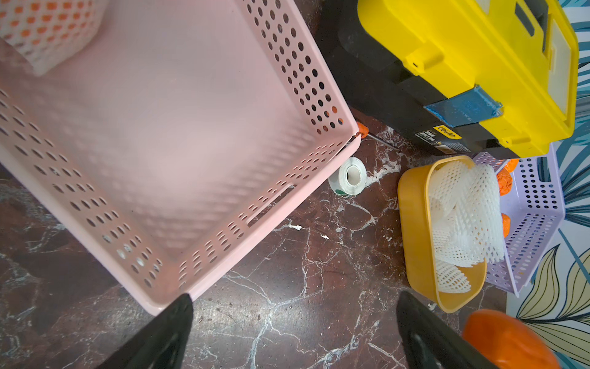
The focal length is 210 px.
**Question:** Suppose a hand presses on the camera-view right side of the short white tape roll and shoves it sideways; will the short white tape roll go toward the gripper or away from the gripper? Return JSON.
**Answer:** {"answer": "toward the gripper"}

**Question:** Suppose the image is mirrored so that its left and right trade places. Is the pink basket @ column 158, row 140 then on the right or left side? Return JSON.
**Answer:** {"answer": "right"}

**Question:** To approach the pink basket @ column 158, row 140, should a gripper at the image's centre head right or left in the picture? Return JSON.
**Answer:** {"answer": "left"}

